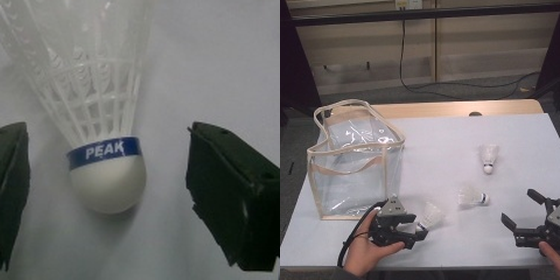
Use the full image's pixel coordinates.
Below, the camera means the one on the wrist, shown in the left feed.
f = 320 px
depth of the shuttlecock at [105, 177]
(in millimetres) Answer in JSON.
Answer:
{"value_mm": 103}
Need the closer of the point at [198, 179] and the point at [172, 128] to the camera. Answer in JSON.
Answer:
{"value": "point at [198, 179]"}
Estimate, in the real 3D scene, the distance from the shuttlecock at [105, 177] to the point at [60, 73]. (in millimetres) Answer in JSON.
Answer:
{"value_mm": 37}
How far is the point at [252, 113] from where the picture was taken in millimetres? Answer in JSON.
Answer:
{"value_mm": 176}
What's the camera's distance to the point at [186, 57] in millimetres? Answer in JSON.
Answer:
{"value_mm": 180}
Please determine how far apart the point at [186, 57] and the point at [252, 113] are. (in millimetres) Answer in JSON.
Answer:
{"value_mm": 44}
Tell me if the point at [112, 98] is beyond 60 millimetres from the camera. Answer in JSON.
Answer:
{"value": true}
